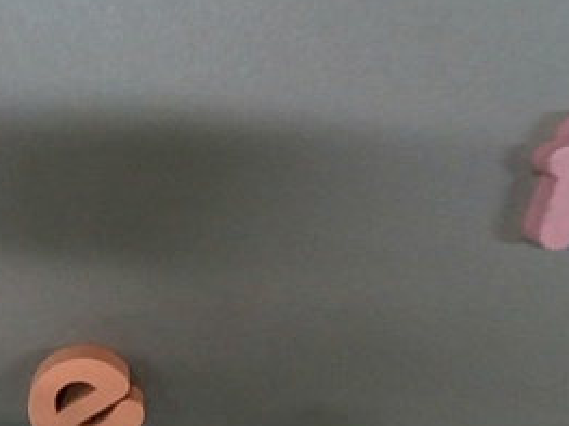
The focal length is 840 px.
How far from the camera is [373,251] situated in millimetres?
203

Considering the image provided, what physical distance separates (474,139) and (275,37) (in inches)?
2.06

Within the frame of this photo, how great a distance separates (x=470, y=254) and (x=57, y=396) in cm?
10.3

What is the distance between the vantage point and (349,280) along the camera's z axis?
8.01 inches

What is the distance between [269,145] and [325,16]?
0.101ft

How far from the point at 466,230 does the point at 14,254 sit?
105mm

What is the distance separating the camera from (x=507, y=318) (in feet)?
0.707

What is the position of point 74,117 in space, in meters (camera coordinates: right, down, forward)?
(-0.046, -0.021, 0.179)

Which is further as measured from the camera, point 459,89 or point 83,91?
point 459,89

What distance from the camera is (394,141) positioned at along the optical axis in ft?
0.648

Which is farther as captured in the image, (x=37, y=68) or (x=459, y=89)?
(x=459, y=89)

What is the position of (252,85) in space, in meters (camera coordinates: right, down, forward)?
(-0.008, -0.028, 0.187)

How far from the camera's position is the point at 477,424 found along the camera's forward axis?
221mm

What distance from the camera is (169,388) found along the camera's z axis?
0.657 ft

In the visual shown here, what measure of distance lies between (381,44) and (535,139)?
0.043m

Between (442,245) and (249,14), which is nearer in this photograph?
(249,14)

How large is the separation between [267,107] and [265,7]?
2.2 centimetres

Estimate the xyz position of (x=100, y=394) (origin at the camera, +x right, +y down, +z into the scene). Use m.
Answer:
(-0.042, 0.042, 0.190)

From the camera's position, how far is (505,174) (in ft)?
0.675

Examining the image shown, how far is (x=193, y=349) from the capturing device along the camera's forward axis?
0.652ft

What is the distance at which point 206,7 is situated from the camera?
18.0cm
